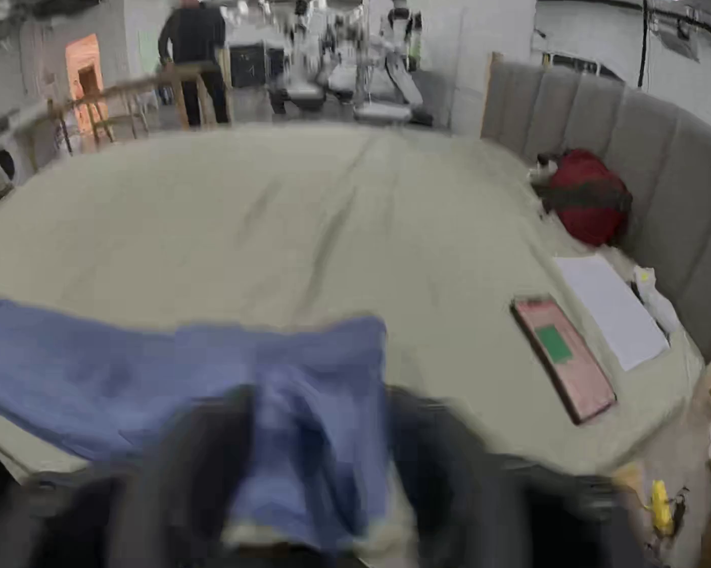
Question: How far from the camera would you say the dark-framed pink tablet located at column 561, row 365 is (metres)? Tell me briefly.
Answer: 0.251 m or so.

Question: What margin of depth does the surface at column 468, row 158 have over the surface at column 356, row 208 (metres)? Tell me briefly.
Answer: 0.301 m.

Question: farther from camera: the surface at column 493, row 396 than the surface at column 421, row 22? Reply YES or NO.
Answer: NO

